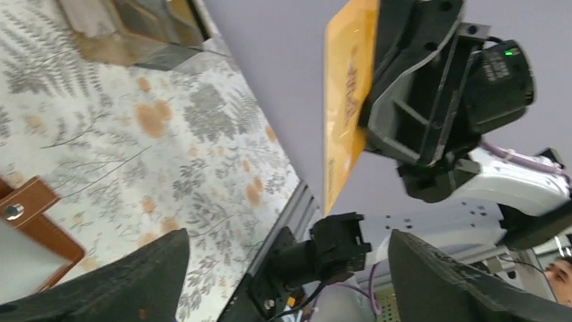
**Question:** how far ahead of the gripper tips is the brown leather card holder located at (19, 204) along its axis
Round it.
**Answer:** About 0.07 m.

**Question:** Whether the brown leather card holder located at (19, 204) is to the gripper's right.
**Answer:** No.

